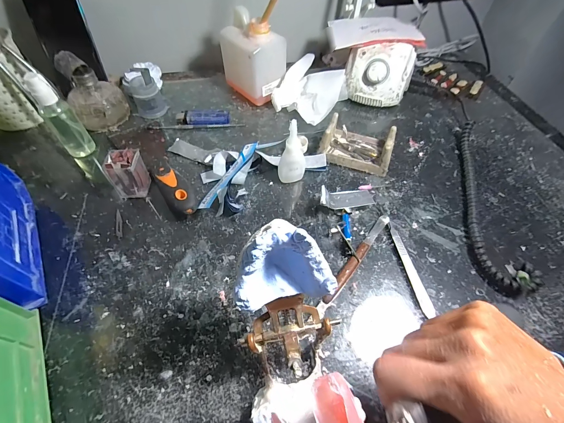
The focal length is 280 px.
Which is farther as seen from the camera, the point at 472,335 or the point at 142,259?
the point at 142,259

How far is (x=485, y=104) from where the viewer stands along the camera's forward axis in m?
0.494

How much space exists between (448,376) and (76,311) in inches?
12.28

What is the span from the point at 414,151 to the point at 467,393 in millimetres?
357

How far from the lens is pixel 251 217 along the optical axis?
0.340 meters

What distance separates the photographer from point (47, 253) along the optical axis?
0.305m

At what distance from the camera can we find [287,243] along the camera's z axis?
176mm

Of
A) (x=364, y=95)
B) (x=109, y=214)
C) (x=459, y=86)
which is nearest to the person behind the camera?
(x=109, y=214)

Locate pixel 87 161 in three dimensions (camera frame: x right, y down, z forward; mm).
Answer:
(-276, -70, 396)

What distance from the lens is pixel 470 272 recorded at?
30.2 centimetres

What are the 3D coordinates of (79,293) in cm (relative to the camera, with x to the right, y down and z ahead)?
(-20.4, 8.2, 28.2)

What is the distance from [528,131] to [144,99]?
0.607 m

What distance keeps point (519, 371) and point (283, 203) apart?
26.3 centimetres

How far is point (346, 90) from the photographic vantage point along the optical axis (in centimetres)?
47.1

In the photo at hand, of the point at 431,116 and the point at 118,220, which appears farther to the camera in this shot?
the point at 431,116

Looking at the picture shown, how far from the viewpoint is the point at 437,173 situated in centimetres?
39.0

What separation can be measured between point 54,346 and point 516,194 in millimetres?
544

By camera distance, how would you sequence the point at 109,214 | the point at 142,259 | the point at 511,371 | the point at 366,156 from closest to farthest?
the point at 511,371 < the point at 142,259 < the point at 109,214 < the point at 366,156

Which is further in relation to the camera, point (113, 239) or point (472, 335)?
point (113, 239)

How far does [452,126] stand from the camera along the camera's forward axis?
1.473 ft

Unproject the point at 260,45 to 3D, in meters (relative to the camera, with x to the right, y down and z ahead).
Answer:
(-0.032, -0.240, 0.406)

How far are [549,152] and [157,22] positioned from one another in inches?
27.12

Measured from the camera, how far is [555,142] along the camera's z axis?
1.396 ft
